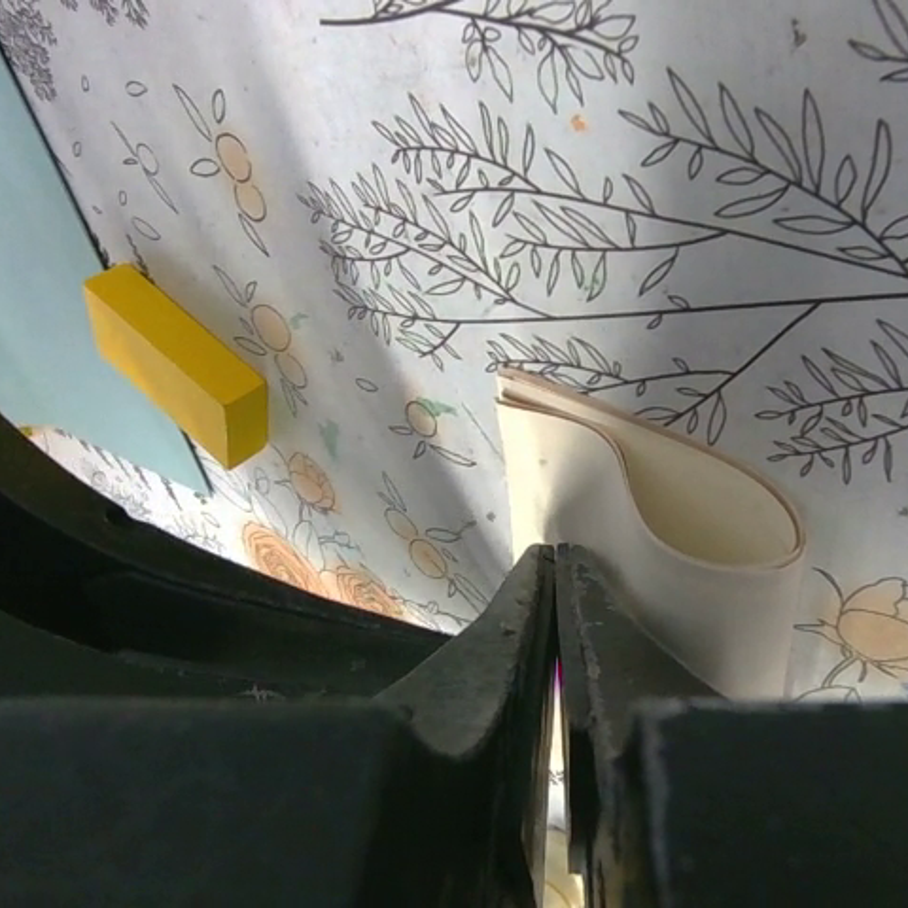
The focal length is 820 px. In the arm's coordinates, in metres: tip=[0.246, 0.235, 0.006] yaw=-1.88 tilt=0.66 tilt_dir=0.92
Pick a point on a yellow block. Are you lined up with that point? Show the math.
Yellow block: pixel (161, 349)
Going straight down, the gripper lands at: (571, 550)
Gap right in the picture ≈ -0.107 m
Gap up in the picture ≈ 0.013 m
Picture right, in the arm's axes = (cos(yaw), sin(yaw)) = (cos(-1.88), sin(-1.88)) = (-0.304, -0.953)
Picture up, in the arm's axes = (-sin(yaw), cos(yaw)) = (0.953, -0.304)
Move = gap right × picture right + gap up × picture up = -0.107 × (-0.304, -0.953) + 0.013 × (0.953, -0.304) = (0.045, 0.098) m
Goal = tip + move = (0.246, 0.235) + (0.045, 0.098) = (0.291, 0.333) m
Distance to move = √(0.045² + 0.098²) = 0.108 m
Lined up (within 0.02 m)? 0.108 ≥ 0.02, so no
